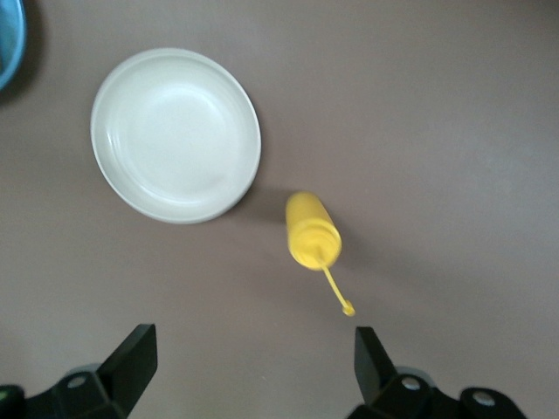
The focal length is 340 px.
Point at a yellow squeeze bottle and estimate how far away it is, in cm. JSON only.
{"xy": [313, 236], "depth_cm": 30.7}
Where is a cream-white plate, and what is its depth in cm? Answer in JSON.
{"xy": [175, 131], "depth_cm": 41.6}
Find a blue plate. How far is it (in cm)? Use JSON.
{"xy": [16, 28], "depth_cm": 37.5}
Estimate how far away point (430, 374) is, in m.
0.528
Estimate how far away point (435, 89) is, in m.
0.414
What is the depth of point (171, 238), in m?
0.459
